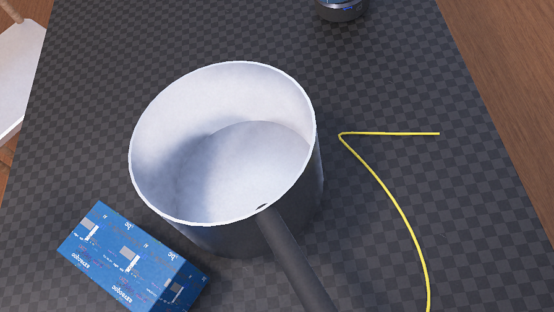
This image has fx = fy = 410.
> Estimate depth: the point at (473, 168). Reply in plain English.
The distance between the lens and the point at (473, 168) is 47.9 cm.
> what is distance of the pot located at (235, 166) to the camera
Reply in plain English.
From the viewpoint of this photo, the pot located at (235, 166) is 53.6 cm away.
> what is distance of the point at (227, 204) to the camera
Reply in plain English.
From the lens, the point at (227, 204) is about 51.1 cm away.
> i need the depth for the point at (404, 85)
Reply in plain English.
The camera sees the point at (404, 85) at a depth of 55.5 cm.
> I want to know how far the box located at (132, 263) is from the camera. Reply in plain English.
From the viewpoint of this photo, the box located at (132, 263) is 41.8 cm away.
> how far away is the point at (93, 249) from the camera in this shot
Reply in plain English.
The point at (93, 249) has a depth from the camera of 43.5 cm.
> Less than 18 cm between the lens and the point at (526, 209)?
No
